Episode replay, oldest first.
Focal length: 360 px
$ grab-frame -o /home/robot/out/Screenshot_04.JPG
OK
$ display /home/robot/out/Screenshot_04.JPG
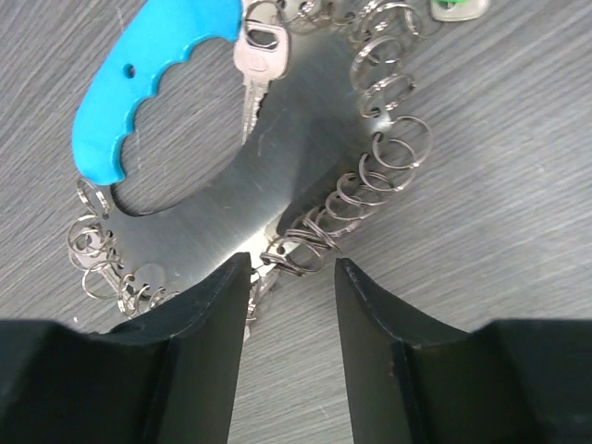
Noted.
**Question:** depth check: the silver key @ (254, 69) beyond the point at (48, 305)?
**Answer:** Nope.

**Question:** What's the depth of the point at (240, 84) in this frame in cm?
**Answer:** 15.5 cm.

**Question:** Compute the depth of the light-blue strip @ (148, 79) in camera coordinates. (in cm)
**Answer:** 16.2 cm.

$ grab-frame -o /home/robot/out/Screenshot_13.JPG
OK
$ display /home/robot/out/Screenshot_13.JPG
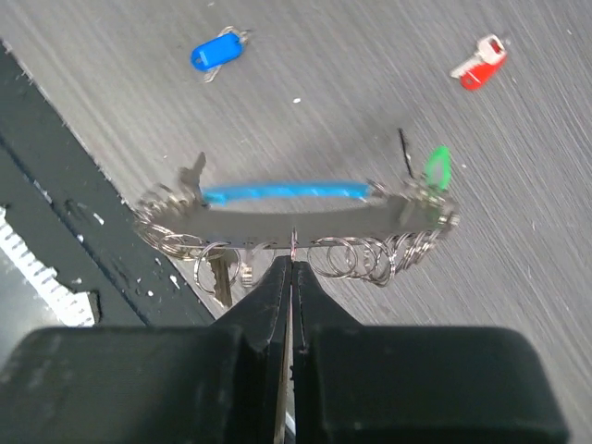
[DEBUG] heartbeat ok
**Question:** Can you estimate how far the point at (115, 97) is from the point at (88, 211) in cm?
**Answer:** 11.1 cm.

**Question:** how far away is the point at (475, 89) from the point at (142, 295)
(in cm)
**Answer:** 37.8 cm.

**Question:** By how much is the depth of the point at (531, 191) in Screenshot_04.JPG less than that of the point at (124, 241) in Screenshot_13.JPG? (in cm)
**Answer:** 21.3 cm.

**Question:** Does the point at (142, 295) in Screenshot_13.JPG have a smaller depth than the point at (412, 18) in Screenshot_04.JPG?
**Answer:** Nope.

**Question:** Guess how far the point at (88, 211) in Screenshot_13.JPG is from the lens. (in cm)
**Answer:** 34.7 cm.

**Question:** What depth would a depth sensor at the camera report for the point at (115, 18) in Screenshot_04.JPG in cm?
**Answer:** 16.1 cm.

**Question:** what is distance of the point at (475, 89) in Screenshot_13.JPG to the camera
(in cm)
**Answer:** 33.6 cm.

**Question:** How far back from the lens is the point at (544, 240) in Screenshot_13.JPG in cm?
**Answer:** 36.0 cm.

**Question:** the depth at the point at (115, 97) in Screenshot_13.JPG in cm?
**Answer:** 33.1 cm.

